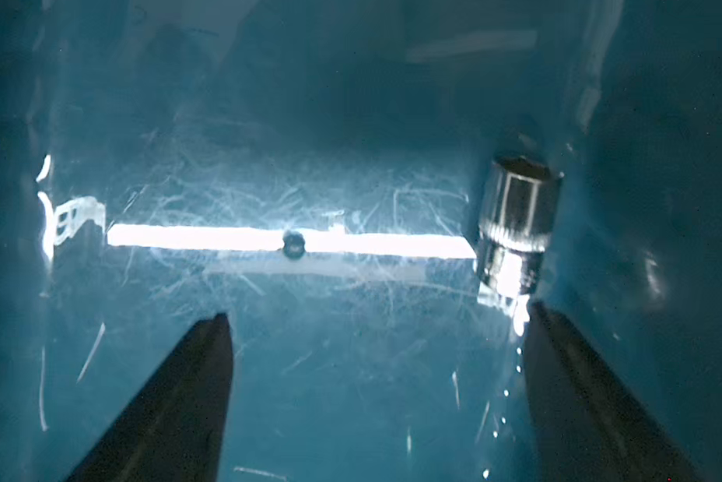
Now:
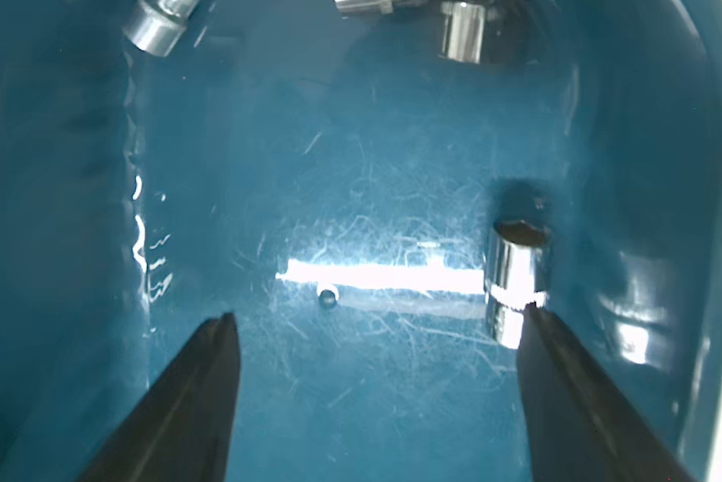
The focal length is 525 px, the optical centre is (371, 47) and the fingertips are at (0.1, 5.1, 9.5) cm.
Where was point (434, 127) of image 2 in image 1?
[437, 40]
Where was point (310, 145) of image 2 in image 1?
[287, 56]
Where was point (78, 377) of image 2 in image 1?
out of view
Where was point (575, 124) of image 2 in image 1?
[611, 41]
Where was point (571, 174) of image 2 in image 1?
[591, 100]
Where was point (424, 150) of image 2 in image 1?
[424, 68]
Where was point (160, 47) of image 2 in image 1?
out of view
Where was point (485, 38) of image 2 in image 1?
out of view
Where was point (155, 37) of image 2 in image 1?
out of view
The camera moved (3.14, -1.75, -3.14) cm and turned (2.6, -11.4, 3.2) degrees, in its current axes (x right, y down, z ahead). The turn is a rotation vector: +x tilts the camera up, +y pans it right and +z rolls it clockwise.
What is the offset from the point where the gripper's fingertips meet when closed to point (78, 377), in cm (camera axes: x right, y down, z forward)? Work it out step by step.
Match in image 1: out of view, so can't triangulate
Estimated depth ~ 16.5 cm
Right of the camera ~ -9.2 cm
Down from the camera ~ 9.7 cm
Offset = (right, down, depth) - fingertips = (-9.2, 9.7, 16.5) - (0.1, 5.1, 9.5) = (-9.3, 4.6, 7.0) cm
If I closed now, would that point be between the fingertips? no
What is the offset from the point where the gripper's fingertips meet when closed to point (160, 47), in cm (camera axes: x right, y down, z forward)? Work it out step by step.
Match in image 1: out of view, so can't triangulate
Estimated depth ~ 15.7 cm
Right of the camera = (x - centre x) * depth / focal length = (160 - 371) * 15.7 / 525 = -6.3 cm
Down from the camera = (y - centre y) * depth / focal length = (47 - 47) * 15.7 / 525 = 0.0 cm
Offset = (right, down, depth) - fingertips = (-6.3, 0.0, 15.7) - (0.1, 5.1, 9.5) = (-6.4, -5.1, 6.2) cm
If I closed now, would that point be between the fingertips? no
